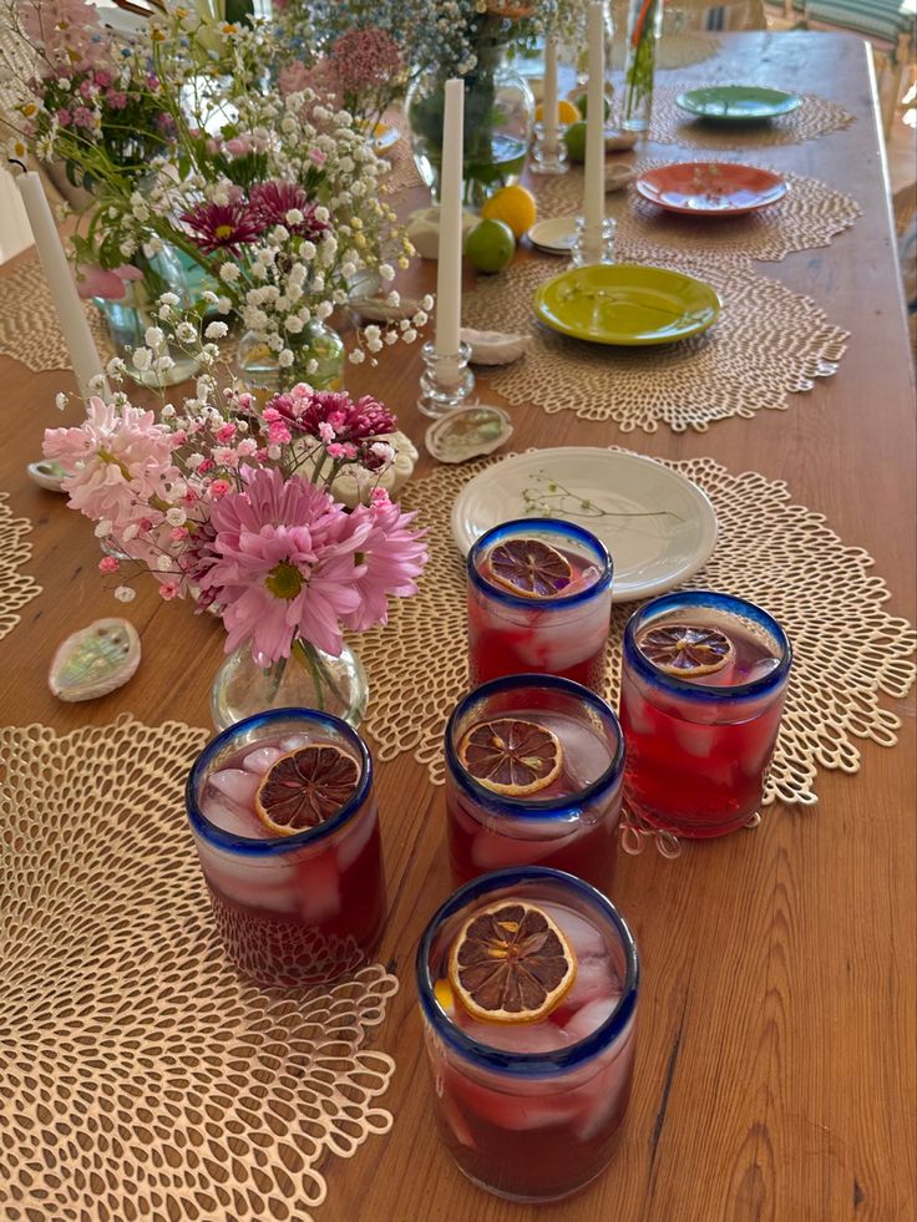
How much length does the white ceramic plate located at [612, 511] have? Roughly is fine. I make the white ceramic plate located at [612, 511] about 0.20 metres.
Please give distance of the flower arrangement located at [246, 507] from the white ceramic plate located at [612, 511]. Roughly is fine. It's about 0.42 metres.
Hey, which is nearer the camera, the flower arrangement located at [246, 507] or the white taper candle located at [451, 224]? The flower arrangement is nearer the lens.
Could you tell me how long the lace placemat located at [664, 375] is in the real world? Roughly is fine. 0.35 metres or so.
